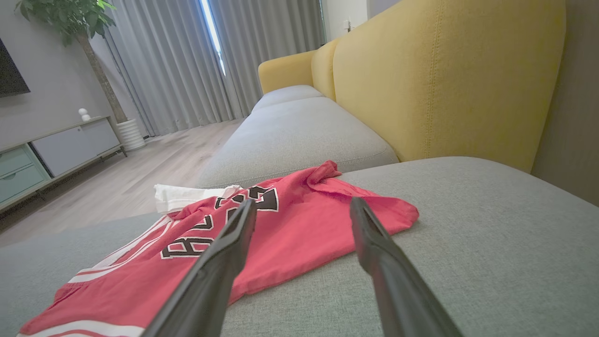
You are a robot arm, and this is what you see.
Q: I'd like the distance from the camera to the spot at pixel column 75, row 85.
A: 2.48 metres.
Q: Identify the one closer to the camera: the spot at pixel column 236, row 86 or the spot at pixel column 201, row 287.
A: The spot at pixel column 201, row 287.
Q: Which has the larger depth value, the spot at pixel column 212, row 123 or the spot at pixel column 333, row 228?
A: The spot at pixel column 212, row 123.
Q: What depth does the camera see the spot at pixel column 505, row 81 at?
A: 0.44 metres.
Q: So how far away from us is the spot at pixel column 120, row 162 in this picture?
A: 2.48 metres.
